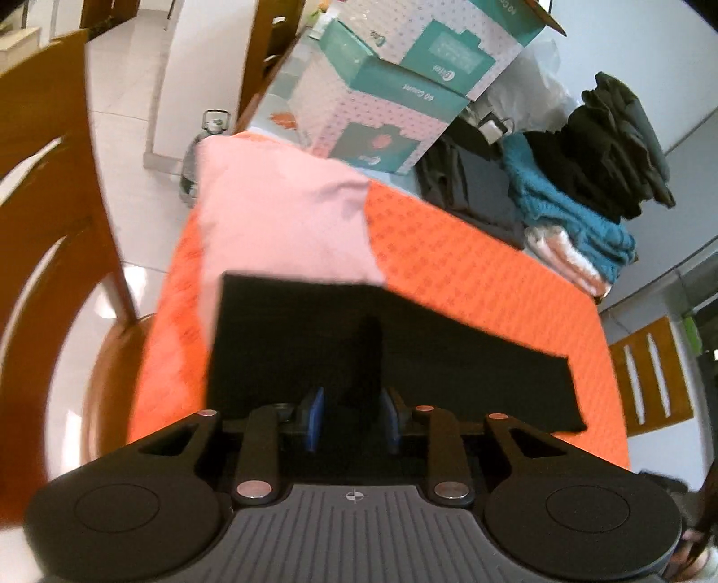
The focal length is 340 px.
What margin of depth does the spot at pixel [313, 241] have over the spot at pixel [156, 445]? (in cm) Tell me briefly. Roughly 16.6 centimeters.
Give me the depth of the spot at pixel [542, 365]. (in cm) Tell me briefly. Maybe 38.9 centimeters.
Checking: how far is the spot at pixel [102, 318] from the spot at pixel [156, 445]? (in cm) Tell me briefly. About 106.8 centimeters apart.
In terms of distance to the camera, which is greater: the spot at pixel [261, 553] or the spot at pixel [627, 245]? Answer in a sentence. The spot at pixel [627, 245] is the farther one.
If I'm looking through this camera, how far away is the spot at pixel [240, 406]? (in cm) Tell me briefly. Estimated at 18.6 centimeters.
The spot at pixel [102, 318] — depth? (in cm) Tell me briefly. Looks like 84.1 centimeters.
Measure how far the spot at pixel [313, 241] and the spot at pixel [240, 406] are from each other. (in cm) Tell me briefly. Somewhere around 12.4 centimeters.
